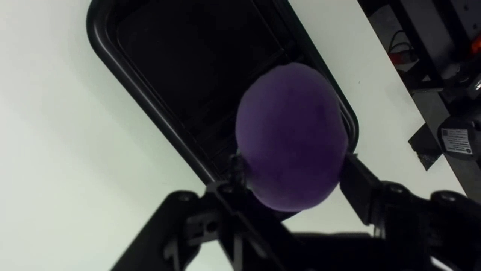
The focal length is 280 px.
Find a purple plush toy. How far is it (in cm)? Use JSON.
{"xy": [291, 131], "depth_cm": 15.0}
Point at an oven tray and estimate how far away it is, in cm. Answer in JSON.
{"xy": [192, 57], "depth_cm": 24.2}
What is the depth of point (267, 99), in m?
0.154
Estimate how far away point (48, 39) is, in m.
0.216
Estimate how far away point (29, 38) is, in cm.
21.2
